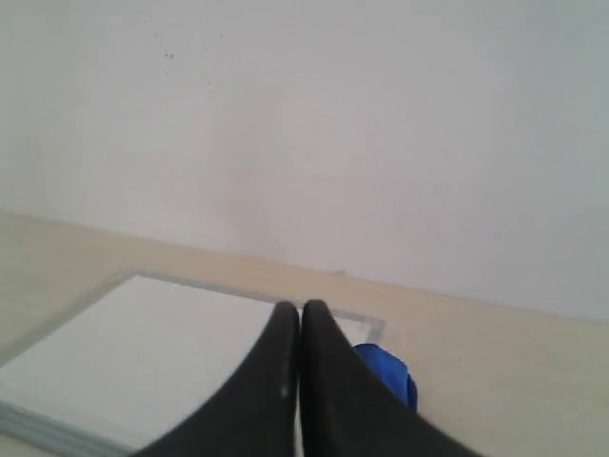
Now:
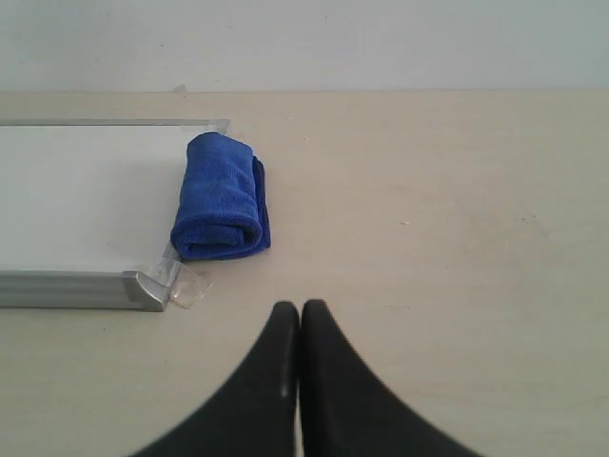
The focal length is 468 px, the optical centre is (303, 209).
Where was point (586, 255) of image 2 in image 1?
out of view
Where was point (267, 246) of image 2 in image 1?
out of view
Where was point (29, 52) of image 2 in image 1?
[225, 224]
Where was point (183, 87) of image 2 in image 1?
[343, 271]
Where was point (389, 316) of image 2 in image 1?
out of view
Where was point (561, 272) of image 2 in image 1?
out of view
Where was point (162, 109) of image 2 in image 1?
[322, 291]
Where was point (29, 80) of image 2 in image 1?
[219, 244]
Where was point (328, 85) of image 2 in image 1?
[487, 295]
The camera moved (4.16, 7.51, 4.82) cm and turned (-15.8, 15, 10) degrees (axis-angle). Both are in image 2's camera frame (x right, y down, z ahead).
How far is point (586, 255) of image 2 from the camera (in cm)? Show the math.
In image 1: out of view, so can't triangulate
Estimated depth ≈ 38.2 cm
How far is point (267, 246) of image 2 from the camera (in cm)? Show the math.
In image 1: out of view, so can't triangulate
Estimated depth ≈ 39.9 cm
